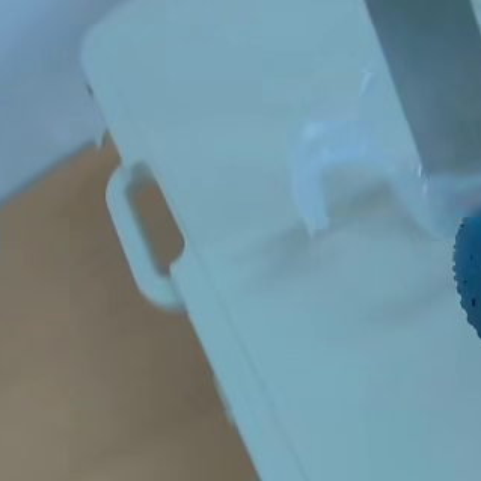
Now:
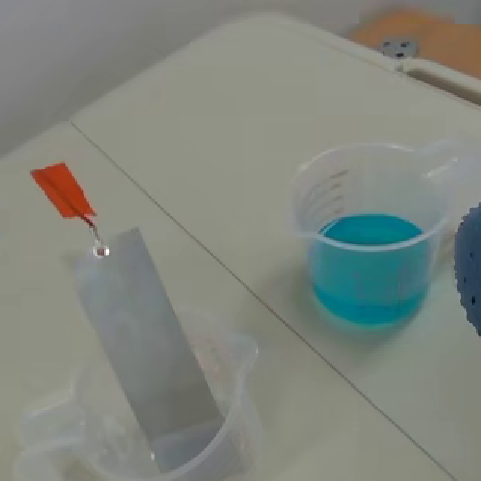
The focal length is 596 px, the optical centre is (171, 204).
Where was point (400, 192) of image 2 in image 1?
out of view
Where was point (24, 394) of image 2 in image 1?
[274, 145]
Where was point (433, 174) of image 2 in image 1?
out of view
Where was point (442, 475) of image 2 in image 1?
out of view
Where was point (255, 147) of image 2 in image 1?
out of view
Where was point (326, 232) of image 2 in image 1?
out of view
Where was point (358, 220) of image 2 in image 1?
out of view
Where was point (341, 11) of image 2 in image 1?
out of view
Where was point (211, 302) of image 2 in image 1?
out of view
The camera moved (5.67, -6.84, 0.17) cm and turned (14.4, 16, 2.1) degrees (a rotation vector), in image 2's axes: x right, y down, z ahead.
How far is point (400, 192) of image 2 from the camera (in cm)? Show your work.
Match in image 1: out of view, so can't triangulate
Depth ≈ 38.4 cm
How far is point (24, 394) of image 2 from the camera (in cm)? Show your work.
Match in image 1: (274, 145)
Lens distortion: small
With the camera's turn undone = (274, 145) rotated by (-14.4, -16, -2.1) degrees = (106, 296)
Parallax in y = 296 - 394 = -98 px
Pixels from centre = 296 - 204 = 92 px
Depth = (focal length × move down - pixels from centre × move ahead) / parallax = (596 × (-6.84) - 92 × 0.17) / (-98) = (-4076.64 - 15.64) / (-98) = -4092.28 / (-98) = 41.8 cm
